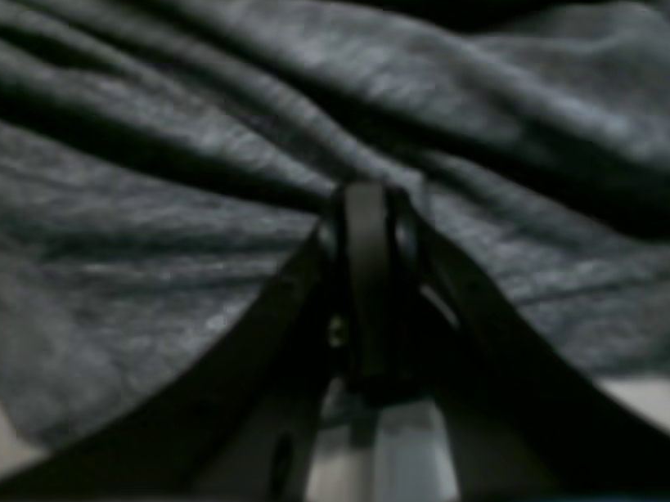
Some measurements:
The spot at pixel <385, 269> sits 9.4 cm from the camera.
Of the spot at pixel <482, 448> and the spot at pixel <370, 224>, the one nearer the lens is the spot at pixel <482, 448>.
The vector from the spot at pixel <226, 404> to the spot at pixel <482, 448> has a length of 3.9 cm.
A straight line from the spot at pixel <385, 269> to the spot at pixel <148, 477> would be 5.8 cm long.
The z-distance from the camera to the spot at pixel <226, 404> is 5.8 cm.
The distance between the lens and the spot at pixel <241, 443> is 5.6 cm.
